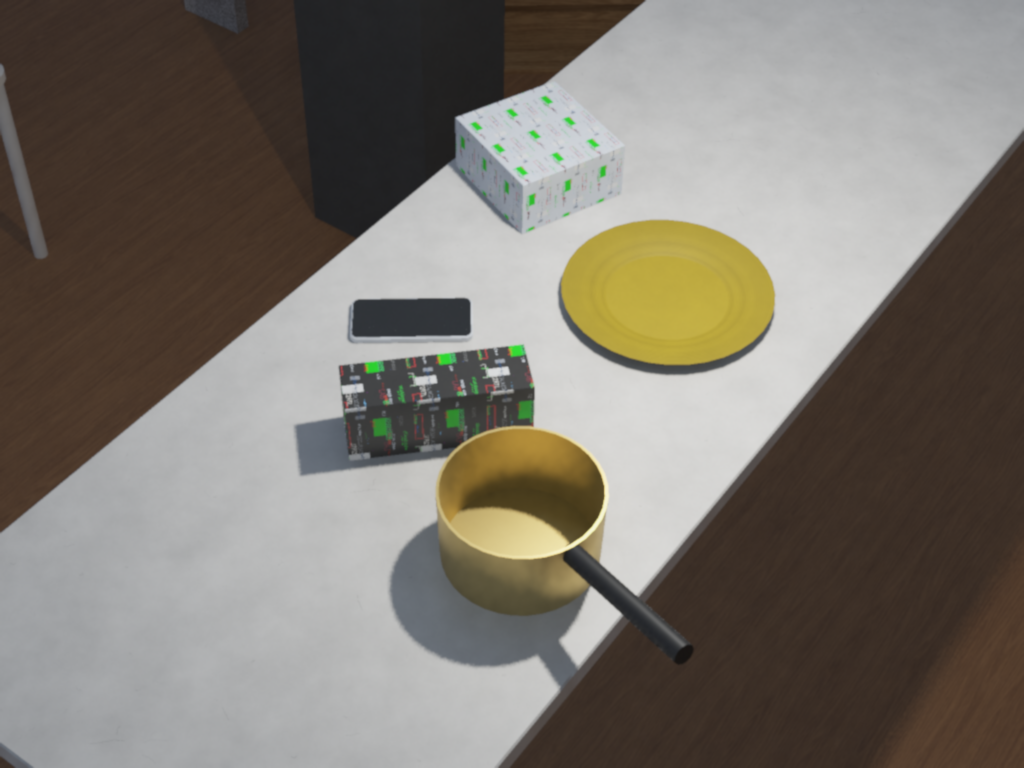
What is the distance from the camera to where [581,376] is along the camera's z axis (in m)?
1.813

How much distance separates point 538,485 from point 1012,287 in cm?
195.8

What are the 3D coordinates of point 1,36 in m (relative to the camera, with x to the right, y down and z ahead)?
(-1.251, -0.851, 3.923)

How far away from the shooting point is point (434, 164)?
3152 millimetres

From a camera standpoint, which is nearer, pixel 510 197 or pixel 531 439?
pixel 531 439

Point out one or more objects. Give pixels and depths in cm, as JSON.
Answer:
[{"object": "phone", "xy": [411, 320], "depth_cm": 186.2}, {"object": "box", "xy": [434, 400], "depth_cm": 167.6}]

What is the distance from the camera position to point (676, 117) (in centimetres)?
215.3

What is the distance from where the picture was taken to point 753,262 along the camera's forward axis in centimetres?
192.8

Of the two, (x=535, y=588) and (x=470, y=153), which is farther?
(x=470, y=153)

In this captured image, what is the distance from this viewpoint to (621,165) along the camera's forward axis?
2003 mm

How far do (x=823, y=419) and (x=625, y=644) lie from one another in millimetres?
659

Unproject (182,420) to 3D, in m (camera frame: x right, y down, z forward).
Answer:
(-0.362, 0.040, 1.760)

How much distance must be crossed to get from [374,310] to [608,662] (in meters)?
1.026

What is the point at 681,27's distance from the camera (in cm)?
230.2

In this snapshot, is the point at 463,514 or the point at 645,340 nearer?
the point at 463,514

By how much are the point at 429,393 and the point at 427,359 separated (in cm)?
5.0

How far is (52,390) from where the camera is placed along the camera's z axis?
10.158 feet

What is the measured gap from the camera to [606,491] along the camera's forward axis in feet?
5.156
